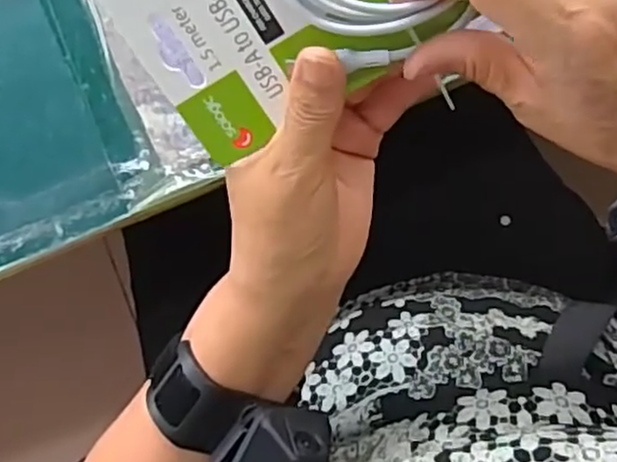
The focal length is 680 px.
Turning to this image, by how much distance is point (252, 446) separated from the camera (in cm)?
30.3

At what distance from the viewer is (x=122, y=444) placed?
0.348 m

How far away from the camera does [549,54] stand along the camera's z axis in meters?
0.216

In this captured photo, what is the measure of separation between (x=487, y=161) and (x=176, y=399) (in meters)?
0.278

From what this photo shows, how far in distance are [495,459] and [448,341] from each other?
13.8 centimetres

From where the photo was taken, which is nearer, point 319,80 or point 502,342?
point 319,80

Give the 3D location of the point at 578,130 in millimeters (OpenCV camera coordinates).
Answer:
(100, -37, 241)

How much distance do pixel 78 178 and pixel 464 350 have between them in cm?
24.1

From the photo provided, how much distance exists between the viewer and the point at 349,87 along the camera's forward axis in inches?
10.41

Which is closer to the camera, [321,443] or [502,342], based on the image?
[321,443]

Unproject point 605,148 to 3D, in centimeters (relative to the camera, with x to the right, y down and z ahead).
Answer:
(11.1, -3.1, 24.5)

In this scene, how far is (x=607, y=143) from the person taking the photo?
0.243m

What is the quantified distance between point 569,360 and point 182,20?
0.279 m

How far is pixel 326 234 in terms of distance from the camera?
0.289 m

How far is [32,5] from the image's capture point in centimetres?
40.0

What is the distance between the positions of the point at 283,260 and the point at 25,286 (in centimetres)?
179.5

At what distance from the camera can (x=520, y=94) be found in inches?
9.78

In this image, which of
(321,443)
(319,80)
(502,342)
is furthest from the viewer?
(502,342)

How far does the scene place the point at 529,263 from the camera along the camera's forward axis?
0.491 meters

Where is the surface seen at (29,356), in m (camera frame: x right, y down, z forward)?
(-0.731, 0.319, 1.923)

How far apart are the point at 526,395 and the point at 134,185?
23.6 cm

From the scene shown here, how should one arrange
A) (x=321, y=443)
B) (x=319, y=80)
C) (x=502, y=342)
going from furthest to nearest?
(x=502, y=342) > (x=321, y=443) > (x=319, y=80)
